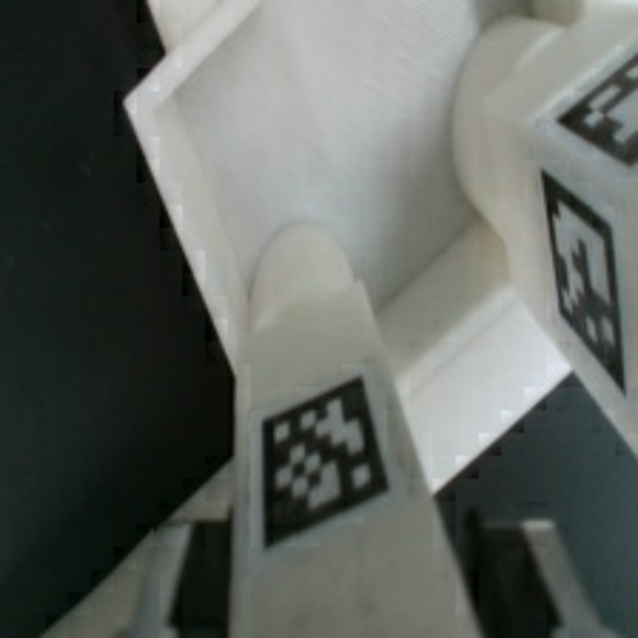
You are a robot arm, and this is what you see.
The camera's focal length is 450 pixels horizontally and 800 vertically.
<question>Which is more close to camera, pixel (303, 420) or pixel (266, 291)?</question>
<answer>Pixel (303, 420)</answer>
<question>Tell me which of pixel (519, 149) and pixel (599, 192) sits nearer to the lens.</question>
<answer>Pixel (599, 192)</answer>
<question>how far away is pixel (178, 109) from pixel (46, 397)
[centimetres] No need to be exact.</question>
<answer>7 cm</answer>
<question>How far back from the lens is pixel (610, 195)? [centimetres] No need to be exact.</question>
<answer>7 cm</answer>
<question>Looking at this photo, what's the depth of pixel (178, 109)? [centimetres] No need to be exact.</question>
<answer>12 cm</answer>
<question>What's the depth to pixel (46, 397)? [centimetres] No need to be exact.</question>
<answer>14 cm</answer>
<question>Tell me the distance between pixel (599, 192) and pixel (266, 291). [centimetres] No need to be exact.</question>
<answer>8 cm</answer>
